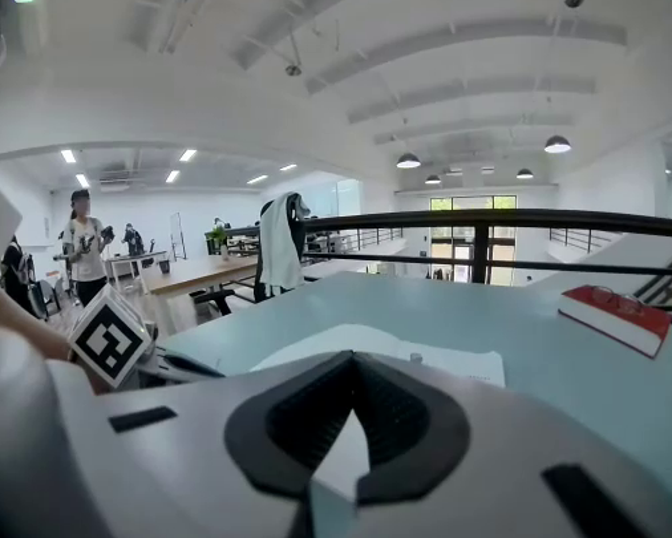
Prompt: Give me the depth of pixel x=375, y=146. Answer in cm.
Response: Around 488.8 cm.

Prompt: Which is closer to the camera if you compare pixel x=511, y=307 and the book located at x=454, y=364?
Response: The book located at x=454, y=364.

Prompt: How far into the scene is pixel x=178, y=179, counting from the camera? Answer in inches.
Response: Around 176.8 in.

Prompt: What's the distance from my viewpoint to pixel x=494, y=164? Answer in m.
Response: Around 4.252 m.

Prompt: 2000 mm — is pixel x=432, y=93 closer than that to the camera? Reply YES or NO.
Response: NO.

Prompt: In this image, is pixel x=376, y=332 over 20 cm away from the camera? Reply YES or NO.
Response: YES.

